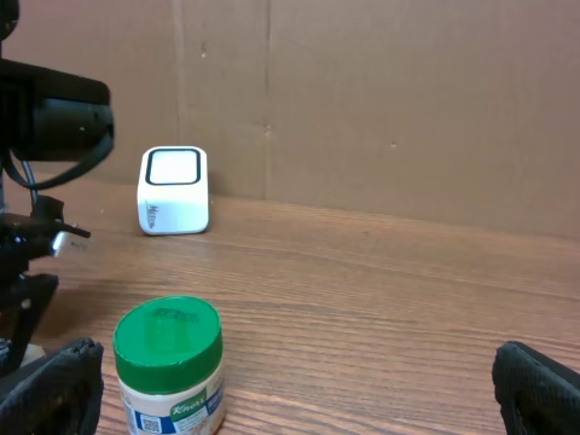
**Grasp planning: width of the ribbed green screw lid?**
2.5 in

